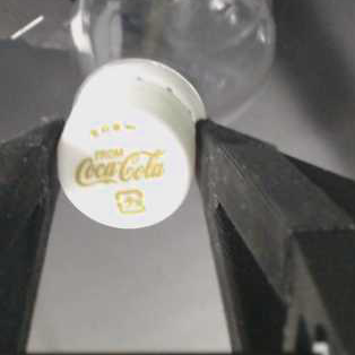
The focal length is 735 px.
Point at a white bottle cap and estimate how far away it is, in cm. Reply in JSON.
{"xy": [125, 172], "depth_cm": 17.0}
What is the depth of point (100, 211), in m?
0.173
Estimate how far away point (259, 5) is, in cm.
21.8
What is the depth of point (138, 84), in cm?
17.3
